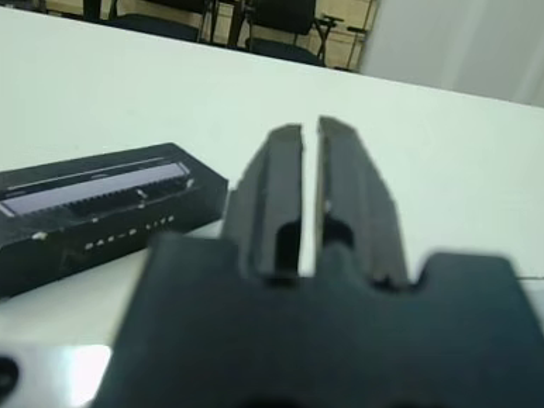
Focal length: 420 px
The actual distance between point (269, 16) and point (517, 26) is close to 164 cm.
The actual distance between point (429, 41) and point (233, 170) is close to 276 cm.
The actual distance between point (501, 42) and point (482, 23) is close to 19 cm.
